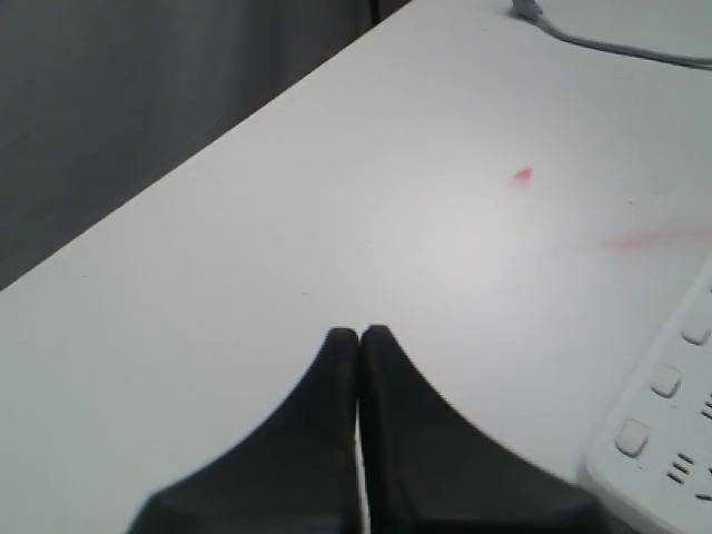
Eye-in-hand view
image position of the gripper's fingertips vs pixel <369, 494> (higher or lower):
Higher.
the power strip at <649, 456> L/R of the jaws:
Right.
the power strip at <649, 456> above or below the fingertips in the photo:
Below.
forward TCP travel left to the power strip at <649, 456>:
13.2 centimeters.
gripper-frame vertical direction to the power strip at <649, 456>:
Down.
